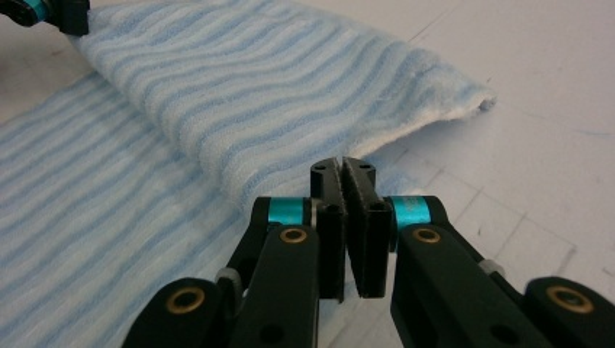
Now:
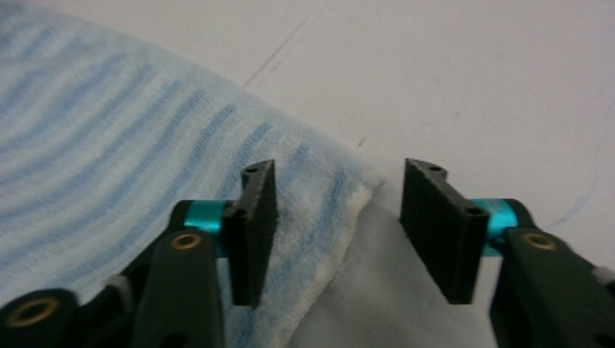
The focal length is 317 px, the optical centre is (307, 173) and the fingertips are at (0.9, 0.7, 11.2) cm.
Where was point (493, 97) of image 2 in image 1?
[587, 62]
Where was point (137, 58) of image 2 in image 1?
[332, 22]
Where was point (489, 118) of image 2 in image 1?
[583, 73]
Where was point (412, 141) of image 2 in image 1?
[524, 84]
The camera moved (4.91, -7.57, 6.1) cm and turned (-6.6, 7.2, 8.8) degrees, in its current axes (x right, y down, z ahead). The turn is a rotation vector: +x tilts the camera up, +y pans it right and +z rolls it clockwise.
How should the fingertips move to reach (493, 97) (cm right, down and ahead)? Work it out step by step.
Same point in image 1: (587, 62)
Lens distortion: small
With the camera's turn undone = (587, 62) rotated by (6.6, -7.2, -8.8) degrees = (514, -6)
Shift in y = -6 − 97 = -103 px
Pixels from centre = -6 − 173 = -179 px
Depth = (focal length × move down − pixels from centre × move ahead) / shift = (317 × (-7.57) − (-179) × 6.1) / (-103) = (-2399.69 − (-1091.9)) / (-103) = -1307.79 / (-103) = 12.7 cm
Right of the camera ≈ 7.6 cm
Down from the camera ≈ -3.1 cm
Offset = (right, down, depth) − fingertips = (7.6, -3.1, 12.7) − (0.9, 0.7, 11.2) = (6.7, -3.8, 1.5) cm
If I closed now, would that point be between the fingertips? no
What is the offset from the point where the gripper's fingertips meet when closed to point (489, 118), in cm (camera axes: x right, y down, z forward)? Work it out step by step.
Same point in image 1: (583, 73)
Lens distortion: small
With the camera's turn undone = (583, 73) rotated by (6.6, -7.2, -8.8) degrees = (511, 6)
Shift in y = 6 − 118 = -112 px
Pixels from centre = 6 − 173 = -167 px
Depth = (focal length × move down − pixels from centre × move ahead) / shift = (317 × (-7.57) − (-167) × 6.1) / (-112) = (-2399.69 − (-1018.7)) / (-112) = -1380.99 / (-112) = 12.3 cm
Right of the camera ≈ 7.2 cm
Down from the camera ≈ -2.2 cm
Offset = (right, down, depth) − fingertips = (7.2, -2.2, 12.3) − (0.9, 0.7, 11.2) = (6.3, -2.9, 1.1) cm
If I closed now, would that point be between the fingertips? no
